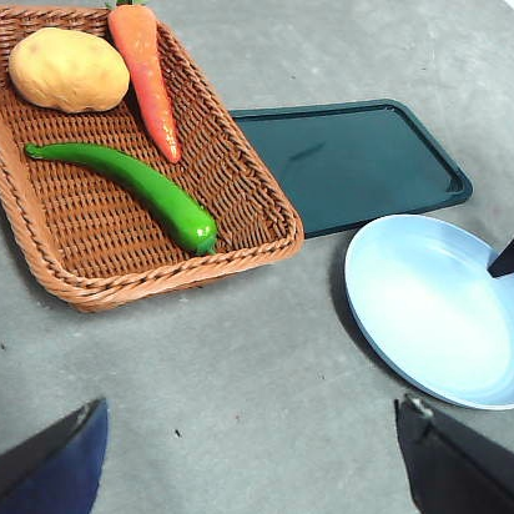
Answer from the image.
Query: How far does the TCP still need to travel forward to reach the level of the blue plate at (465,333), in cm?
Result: Around 34.4 cm.
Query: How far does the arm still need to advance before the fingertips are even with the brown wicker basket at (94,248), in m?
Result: Around 0.283 m.
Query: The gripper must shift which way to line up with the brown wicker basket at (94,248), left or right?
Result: Left.
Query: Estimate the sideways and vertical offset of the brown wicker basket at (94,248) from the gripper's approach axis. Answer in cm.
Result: 11.6 cm left, 3.7 cm down.
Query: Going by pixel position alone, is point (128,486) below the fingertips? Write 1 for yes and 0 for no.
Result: 1.
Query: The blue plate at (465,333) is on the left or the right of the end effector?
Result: Right.
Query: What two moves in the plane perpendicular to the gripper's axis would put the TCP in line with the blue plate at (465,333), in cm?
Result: 18.6 cm right, 13.1 cm down.
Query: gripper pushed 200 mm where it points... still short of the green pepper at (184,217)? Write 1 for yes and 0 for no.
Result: 1
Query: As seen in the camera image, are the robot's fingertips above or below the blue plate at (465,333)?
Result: Below.
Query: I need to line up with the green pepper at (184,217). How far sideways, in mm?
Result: 52 mm left.
